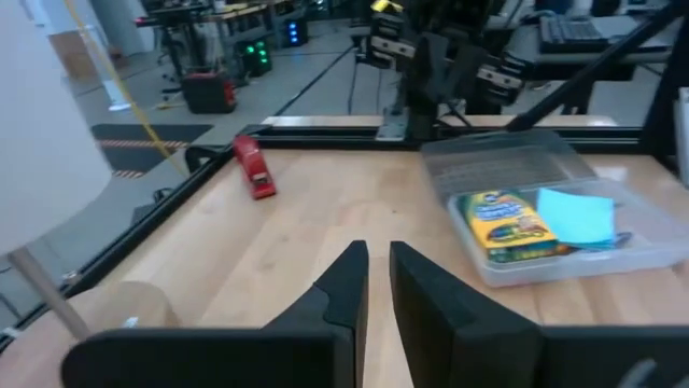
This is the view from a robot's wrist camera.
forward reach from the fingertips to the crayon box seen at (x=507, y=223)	24.2 centimetres.
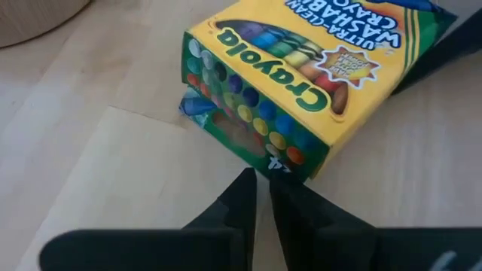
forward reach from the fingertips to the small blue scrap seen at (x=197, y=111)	1.4 centimetres.
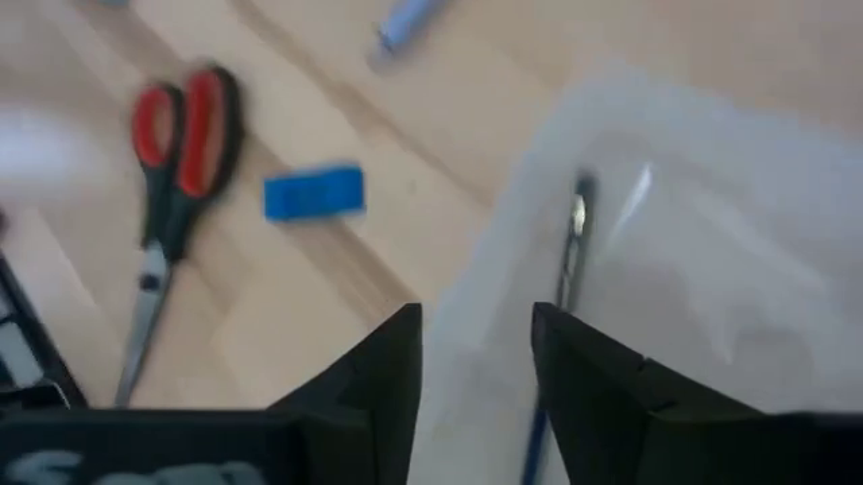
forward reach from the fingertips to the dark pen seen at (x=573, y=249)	4.6 centimetres.
